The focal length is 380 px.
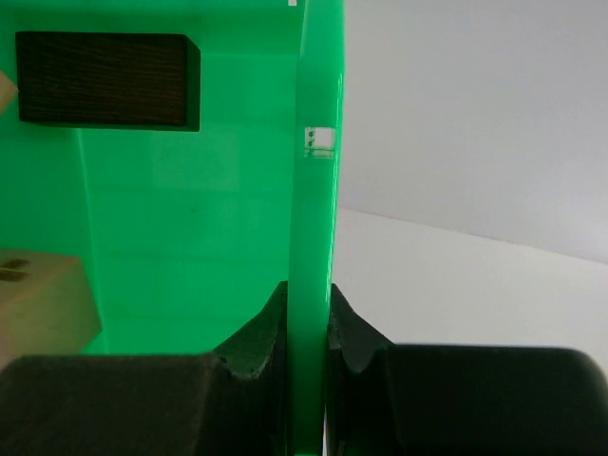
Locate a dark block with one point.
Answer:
(105, 80)

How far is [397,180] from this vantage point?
60.2cm

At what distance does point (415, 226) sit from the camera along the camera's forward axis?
2.099ft

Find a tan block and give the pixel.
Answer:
(38, 295)

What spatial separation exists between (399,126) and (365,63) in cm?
10.1

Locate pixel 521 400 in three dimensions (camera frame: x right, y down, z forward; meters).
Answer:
(0.018, 0.014, 0.032)

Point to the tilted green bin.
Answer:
(313, 171)

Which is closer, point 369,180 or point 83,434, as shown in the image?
point 83,434

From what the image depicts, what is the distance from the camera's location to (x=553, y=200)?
526mm

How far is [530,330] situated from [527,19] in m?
0.423

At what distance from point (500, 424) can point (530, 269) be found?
65.0 centimetres

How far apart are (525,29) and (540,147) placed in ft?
0.484

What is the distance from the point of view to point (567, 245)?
55.4 cm

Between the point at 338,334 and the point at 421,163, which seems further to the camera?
the point at 421,163

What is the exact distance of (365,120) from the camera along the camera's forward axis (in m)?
0.564

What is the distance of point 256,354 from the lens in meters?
0.077

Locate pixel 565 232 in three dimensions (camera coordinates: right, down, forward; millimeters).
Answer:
(374, -2, 544)

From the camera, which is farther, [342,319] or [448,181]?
[448,181]

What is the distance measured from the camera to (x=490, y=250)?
0.606 m

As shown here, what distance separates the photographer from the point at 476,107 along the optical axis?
49.0 centimetres
